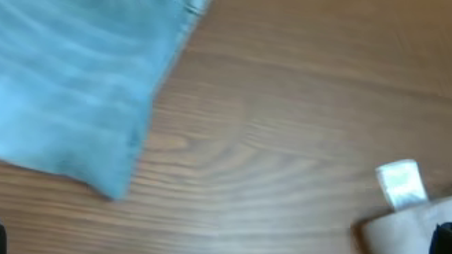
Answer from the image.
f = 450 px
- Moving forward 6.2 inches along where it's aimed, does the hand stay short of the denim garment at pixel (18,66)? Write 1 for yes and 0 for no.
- 1
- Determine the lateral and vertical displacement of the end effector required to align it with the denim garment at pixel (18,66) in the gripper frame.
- The gripper should go 16.9 centimeters to the left and 8.2 centimeters down.
